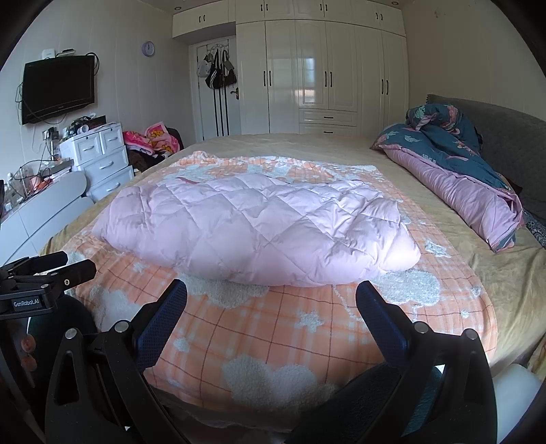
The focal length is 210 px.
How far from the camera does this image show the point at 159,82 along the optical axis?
2069 millimetres

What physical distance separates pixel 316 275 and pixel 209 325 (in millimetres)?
159

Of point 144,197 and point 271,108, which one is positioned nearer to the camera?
point 144,197

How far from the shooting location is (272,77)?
225.9cm

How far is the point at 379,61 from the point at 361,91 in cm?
58.5

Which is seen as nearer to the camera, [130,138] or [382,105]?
[130,138]

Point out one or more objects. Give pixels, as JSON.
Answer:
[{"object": "wall TV", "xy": [58, 89]}, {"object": "grey headboard", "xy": [505, 137]}]

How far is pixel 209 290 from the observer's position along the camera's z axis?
12.06 inches

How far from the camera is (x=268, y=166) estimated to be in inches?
33.42

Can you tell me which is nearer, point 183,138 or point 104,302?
point 104,302

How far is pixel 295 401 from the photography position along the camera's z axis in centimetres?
16.4

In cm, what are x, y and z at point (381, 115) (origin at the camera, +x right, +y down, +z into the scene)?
(150.1, -148.8, 231.3)

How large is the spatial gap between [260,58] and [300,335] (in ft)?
9.83

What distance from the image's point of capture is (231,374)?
7.70 inches

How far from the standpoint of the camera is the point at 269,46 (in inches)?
79.49

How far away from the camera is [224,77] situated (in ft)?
8.73

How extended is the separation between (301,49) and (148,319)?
3.03m

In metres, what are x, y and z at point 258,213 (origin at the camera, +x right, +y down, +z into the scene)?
(-0.019, -0.016, 0.312)
